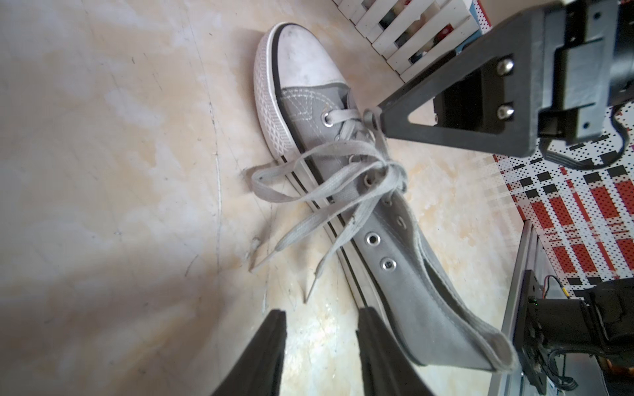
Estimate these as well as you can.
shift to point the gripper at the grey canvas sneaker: 1 centimetre right, 5 centimetres up
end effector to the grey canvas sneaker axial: 7 centimetres
